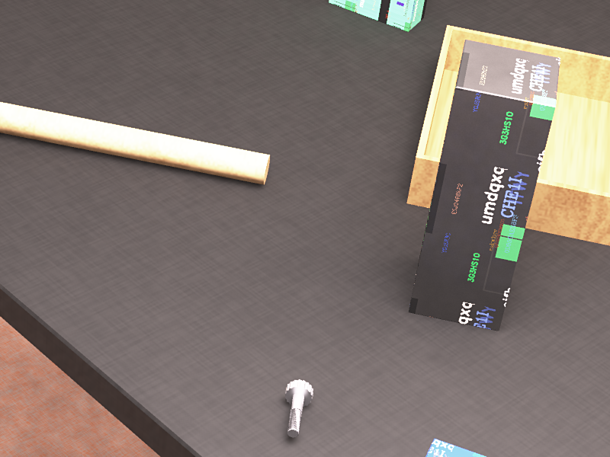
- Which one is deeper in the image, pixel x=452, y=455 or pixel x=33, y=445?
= pixel x=33, y=445
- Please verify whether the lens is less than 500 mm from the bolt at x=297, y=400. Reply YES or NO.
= NO
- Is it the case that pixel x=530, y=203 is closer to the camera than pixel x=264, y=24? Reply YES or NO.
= YES
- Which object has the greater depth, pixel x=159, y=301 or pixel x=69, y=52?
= pixel x=69, y=52
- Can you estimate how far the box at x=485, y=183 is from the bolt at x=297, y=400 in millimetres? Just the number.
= 203
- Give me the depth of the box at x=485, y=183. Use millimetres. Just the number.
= 1159
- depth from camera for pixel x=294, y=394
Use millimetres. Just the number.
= 1128
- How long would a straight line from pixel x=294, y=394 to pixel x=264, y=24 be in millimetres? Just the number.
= 538
